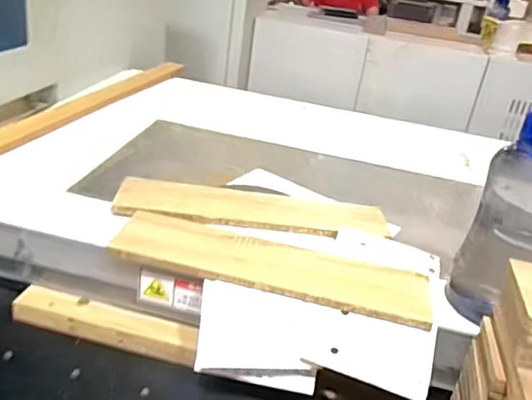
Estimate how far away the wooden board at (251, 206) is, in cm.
73.5
